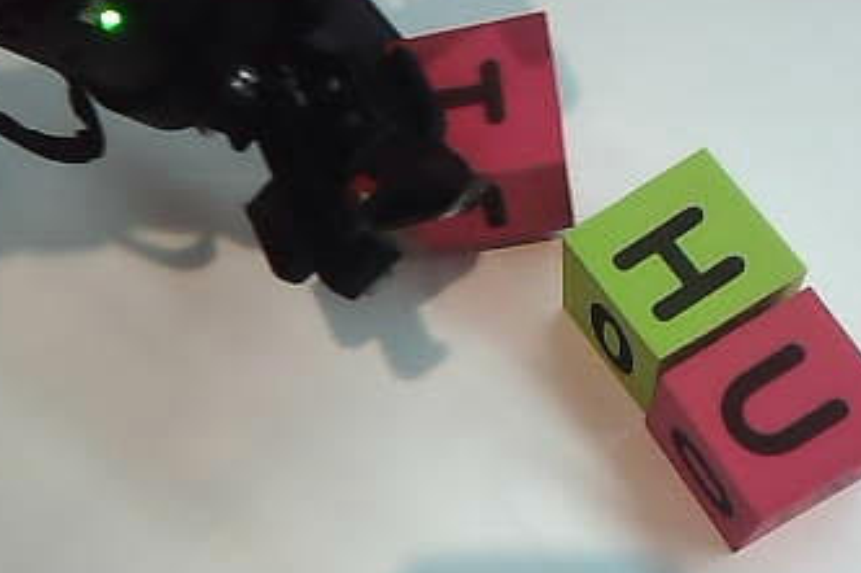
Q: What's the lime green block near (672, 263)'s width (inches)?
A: 2.5 in or so.
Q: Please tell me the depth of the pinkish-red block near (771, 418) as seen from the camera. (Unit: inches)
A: About 12.8 in.
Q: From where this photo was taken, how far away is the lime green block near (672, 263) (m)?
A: It's 0.344 m away.
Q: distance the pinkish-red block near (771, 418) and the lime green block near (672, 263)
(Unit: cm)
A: About 5.5 cm.
